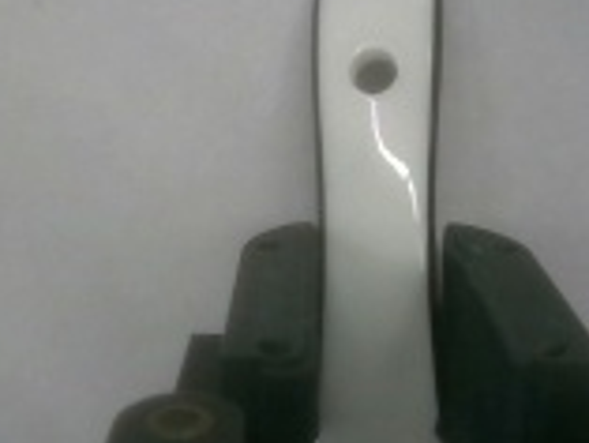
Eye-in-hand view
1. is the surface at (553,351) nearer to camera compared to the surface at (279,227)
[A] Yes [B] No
A
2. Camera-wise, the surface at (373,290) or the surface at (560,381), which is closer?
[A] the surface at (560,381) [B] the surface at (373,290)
A
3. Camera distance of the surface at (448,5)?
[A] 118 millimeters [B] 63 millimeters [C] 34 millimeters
A
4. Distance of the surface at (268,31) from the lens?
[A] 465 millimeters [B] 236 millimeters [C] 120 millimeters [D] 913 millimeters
C
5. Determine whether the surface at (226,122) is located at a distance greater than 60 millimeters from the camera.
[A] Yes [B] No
A
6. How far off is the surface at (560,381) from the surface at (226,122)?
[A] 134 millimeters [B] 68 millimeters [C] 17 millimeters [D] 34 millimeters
B
